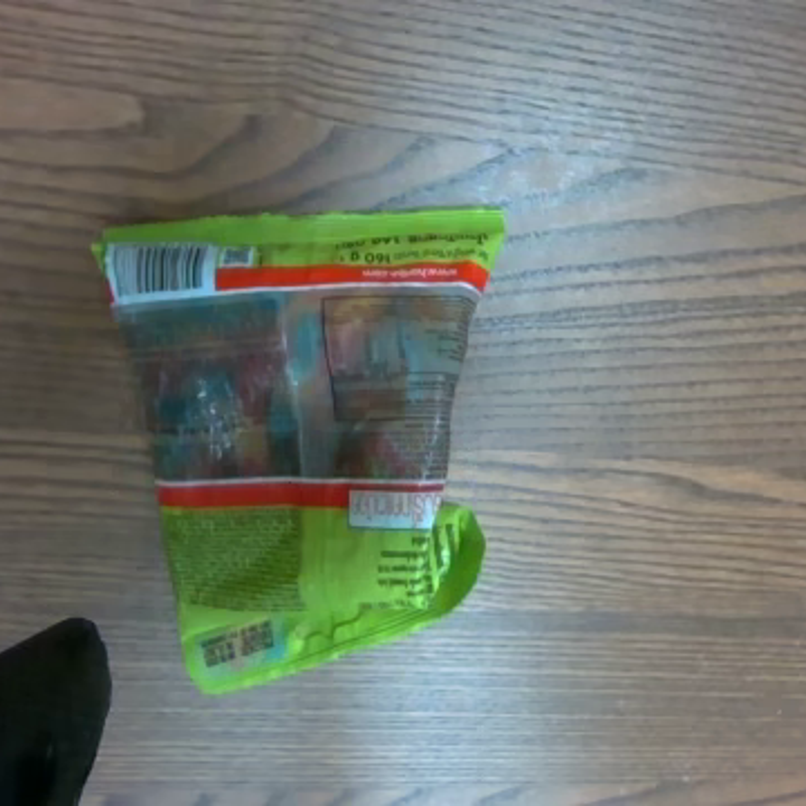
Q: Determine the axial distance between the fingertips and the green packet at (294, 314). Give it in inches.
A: ~6.4 inches
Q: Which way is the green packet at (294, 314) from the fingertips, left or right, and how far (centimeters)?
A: 6.2 centimeters left
